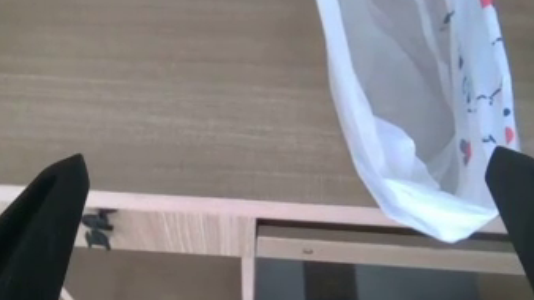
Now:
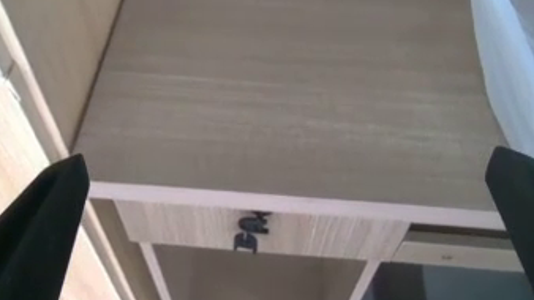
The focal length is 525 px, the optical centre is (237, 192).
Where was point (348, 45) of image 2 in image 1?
[204, 42]
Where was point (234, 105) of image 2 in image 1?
[79, 103]
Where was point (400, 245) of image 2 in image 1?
[257, 240]
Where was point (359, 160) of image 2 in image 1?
[193, 155]
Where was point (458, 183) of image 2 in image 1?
[288, 176]
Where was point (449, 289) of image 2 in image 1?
[379, 285]
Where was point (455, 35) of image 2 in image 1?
[314, 31]
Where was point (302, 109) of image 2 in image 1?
[146, 106]
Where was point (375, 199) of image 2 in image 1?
[201, 193]
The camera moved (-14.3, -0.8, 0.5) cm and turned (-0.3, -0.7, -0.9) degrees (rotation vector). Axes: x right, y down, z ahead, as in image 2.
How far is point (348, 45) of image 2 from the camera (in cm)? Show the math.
Same point in image 1: (204, 42)
Lens distortion: small
Without the rotation = (204, 42) rotated by (0.3, 0.7, 0.9) degrees = (213, 39)
Shift in x = 213 - 348 = -135 px
Pixels from centre = 213 - 237 = -24 px
Depth = (focal length · move right - pixels from centre · move ahead) / shift = (525 · (-14.3) - (-24) · 0.5) / (-135) = (-7507.5 - (-12)) / (-135) = -7495.5 / (-135) = 55.5 cm
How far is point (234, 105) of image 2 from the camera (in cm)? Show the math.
Same point in image 1: (79, 103)
Lens distortion: small
Without the rotation = (79, 103) rotated by (0.3, 0.7, 0.9) degrees = (87, 98)
Shift in x = 87 - 234 = -147 px
Pixels from centre = 87 - 237 = -150 px
Depth = (focal length · move right - pixels from centre · move ahead) / shift = (525 · (-14.3) - (-150) · 0.5) / (-147) = (-7507.5 - (-75)) / (-147) = -7432.5 / (-147) = 50.6 cm
